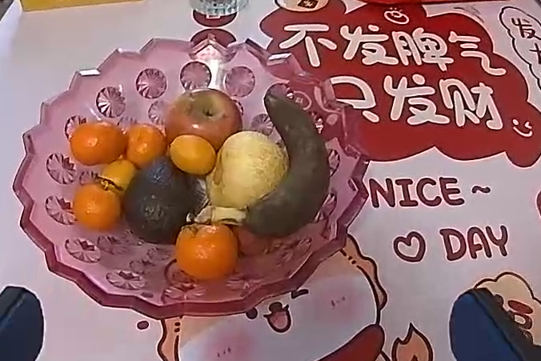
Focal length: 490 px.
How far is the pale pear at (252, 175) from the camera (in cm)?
36.8
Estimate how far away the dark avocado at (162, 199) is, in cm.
38.1
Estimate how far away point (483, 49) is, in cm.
57.5
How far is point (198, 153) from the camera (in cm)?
38.6
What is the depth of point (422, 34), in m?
0.590
